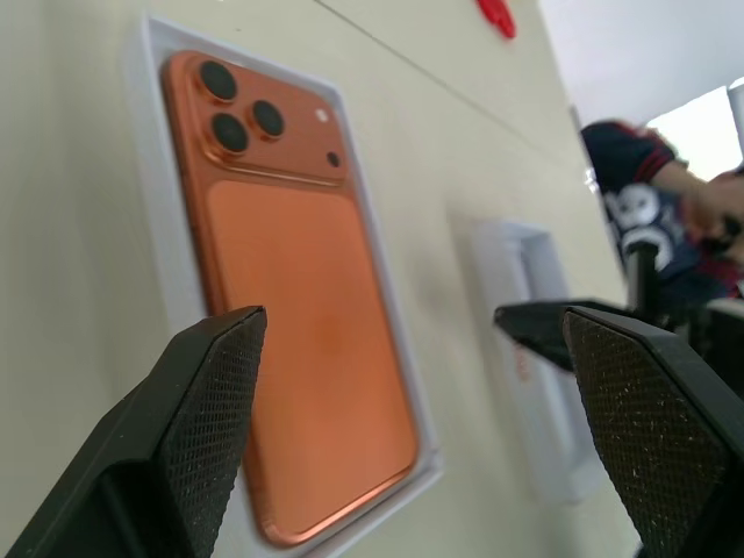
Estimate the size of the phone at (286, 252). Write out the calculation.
Real size ≈ 16.3 cm
Endpoints: (245, 68), (345, 517)
Size in pixels = sqrt((345 - 245)^2 + (517 - 68)^2) = 460 px
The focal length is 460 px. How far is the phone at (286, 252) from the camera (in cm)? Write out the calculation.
Distance = focal length * real size / size in pixels = 460 * 16.3 / 460 = 16.3 cm
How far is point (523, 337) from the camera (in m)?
0.189
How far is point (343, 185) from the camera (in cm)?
20.0
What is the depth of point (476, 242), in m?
0.320
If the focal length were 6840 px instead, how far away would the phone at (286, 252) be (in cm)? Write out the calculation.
Distance = focal length * real size / size in pixels = 6840 * 16.3 / 460 = 242.4 cm
